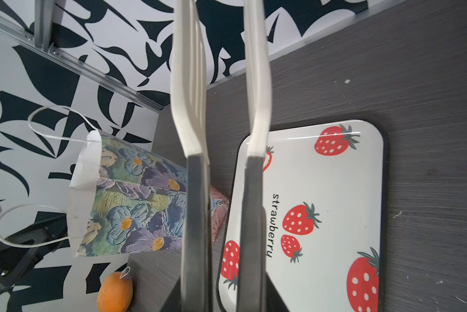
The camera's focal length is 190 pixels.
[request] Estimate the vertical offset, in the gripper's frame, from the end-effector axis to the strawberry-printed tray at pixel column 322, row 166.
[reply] 0.049 m down.
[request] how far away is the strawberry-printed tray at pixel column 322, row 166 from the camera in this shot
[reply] 0.312 m.
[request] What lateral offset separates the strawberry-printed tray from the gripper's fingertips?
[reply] 0.167 m right.
